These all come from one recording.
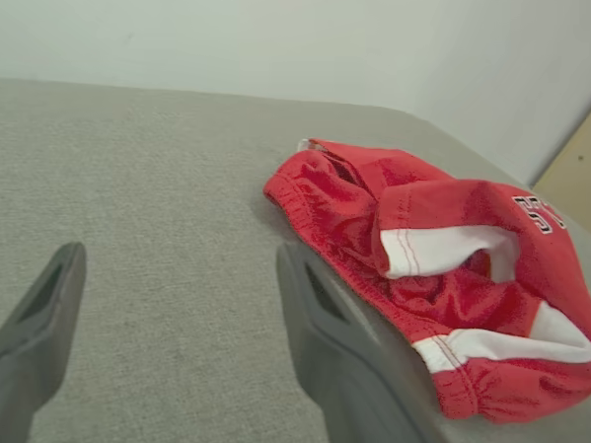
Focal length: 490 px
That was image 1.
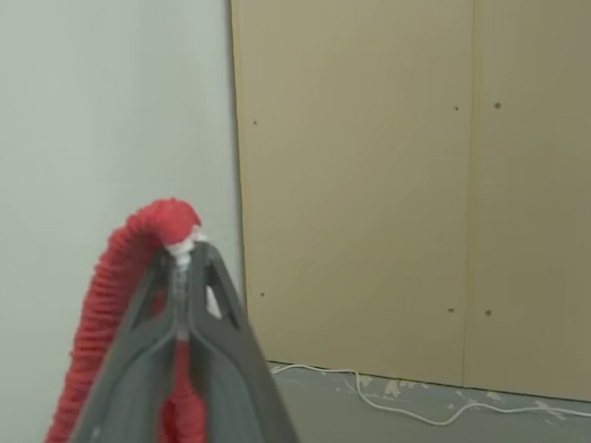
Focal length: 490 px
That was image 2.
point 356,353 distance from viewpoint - 142 cm
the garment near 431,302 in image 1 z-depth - 31 cm
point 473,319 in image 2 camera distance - 134 cm
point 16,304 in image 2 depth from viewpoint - 61 cm
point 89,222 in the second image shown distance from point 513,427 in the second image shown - 104 cm
